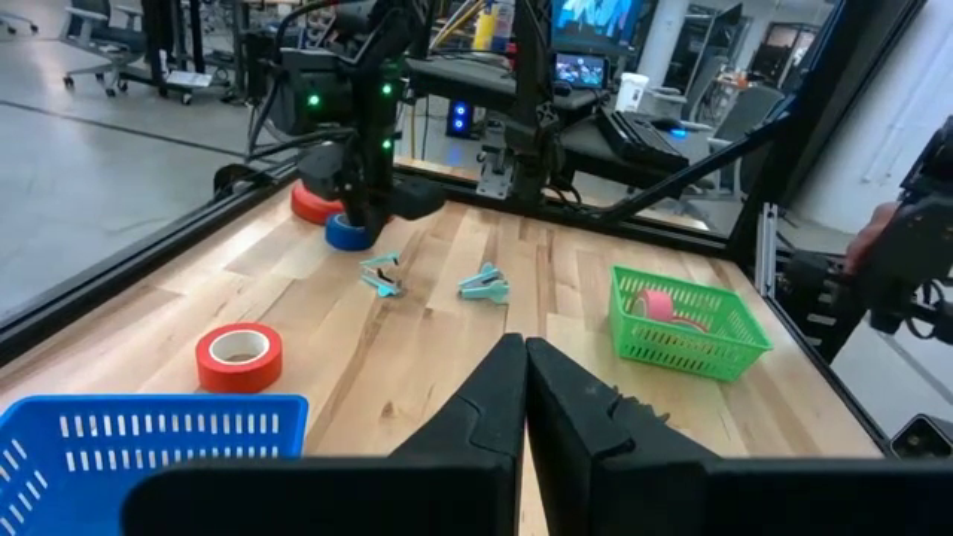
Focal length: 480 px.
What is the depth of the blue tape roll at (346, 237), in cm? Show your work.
Actual size: about 5.2 cm
Edges: (326, 233), (365, 233)
Size in the image = 365 - 326 = 39 px
Distance from the camera = focal length * actual size / size in the image = 480 * 5.2 / 39 = 64.0 cm
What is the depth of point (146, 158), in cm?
300.7
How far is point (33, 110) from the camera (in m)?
3.31
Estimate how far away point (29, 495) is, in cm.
27.1
